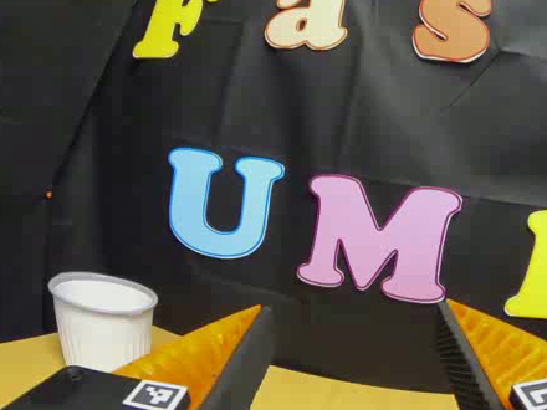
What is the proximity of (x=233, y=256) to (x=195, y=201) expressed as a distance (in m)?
0.20

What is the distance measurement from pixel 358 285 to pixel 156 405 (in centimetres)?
94.3

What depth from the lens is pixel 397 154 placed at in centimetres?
93.8

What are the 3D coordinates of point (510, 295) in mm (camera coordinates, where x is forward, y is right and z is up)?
(856, 576, -285)

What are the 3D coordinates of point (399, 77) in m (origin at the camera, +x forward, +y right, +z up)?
(0.936, 0.321, 0.371)

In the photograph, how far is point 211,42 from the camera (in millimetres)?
1137

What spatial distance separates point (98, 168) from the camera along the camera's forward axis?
50.03 inches

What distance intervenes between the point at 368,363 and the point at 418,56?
936mm

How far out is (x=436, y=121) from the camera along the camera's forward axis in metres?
0.91

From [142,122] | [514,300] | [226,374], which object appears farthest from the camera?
[142,122]

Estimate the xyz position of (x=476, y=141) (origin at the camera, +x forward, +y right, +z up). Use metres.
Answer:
(0.875, 0.499, 0.169)

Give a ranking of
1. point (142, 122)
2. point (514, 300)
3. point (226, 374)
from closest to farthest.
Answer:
point (226, 374) < point (514, 300) < point (142, 122)

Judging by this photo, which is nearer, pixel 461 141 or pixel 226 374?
pixel 226 374

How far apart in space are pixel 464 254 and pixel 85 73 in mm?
1311

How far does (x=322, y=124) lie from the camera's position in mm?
1004

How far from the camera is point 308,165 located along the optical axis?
101.7cm

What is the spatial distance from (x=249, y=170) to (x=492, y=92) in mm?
690

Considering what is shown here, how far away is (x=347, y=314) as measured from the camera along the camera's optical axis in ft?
3.22

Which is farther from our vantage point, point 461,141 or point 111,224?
point 111,224

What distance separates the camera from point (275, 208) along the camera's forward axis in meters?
1.05

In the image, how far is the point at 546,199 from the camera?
819mm

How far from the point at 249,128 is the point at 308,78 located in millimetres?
226
